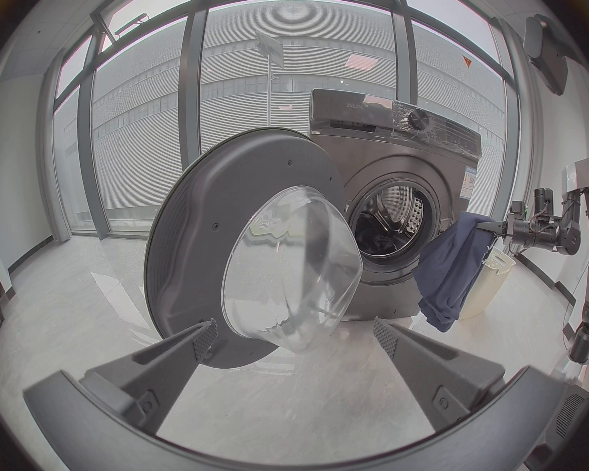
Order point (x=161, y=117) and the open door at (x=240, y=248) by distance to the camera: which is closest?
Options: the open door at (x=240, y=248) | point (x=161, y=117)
the open door at (x=240, y=248)
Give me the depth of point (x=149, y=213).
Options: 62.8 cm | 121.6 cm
121.6 cm
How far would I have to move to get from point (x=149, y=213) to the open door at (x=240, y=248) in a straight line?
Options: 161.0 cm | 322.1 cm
161.0 cm
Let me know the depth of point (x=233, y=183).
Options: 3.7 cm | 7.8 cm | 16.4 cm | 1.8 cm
16.4 cm
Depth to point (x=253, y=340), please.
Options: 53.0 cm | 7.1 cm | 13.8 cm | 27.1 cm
27.1 cm
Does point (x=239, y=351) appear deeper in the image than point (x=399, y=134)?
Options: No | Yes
No
